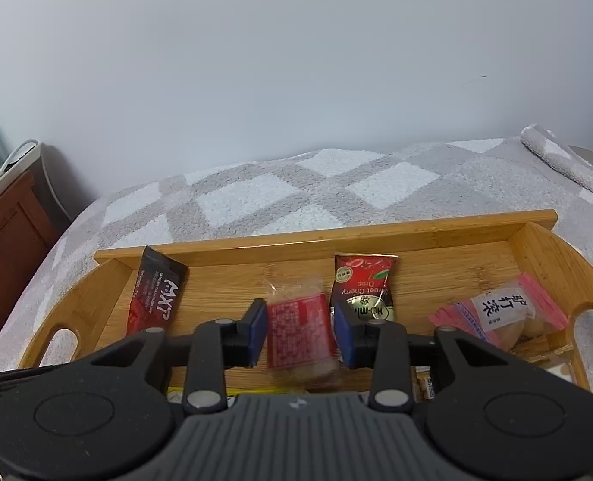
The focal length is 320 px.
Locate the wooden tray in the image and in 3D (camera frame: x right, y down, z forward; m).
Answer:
(389, 231), at (0.060, -0.006, 0.202)

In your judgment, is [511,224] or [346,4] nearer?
[511,224]

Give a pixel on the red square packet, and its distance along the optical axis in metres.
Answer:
[301,338], 0.141 metres

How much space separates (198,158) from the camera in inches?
17.36

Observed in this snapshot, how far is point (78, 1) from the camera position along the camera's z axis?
0.878ft

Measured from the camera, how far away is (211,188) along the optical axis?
36.8cm

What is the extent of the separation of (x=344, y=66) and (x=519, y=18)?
244mm

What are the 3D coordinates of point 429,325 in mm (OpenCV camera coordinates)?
(73, 48, 163)

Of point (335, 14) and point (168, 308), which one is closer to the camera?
point (168, 308)

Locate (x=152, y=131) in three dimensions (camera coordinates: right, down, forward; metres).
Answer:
(-0.210, -0.157, 0.414)

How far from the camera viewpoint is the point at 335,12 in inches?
11.55

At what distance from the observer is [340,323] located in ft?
0.379

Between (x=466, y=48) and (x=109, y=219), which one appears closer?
(x=466, y=48)

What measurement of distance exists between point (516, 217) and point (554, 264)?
4.8 cm

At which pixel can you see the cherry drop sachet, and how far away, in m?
[365,287], 0.178 m

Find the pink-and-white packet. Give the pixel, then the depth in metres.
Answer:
(501,310), 0.132 metres

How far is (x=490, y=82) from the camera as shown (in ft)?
1.049

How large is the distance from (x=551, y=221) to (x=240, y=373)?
0.738 feet

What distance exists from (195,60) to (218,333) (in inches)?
14.67

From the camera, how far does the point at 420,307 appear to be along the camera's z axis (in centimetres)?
17.2

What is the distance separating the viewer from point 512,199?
0.242 metres
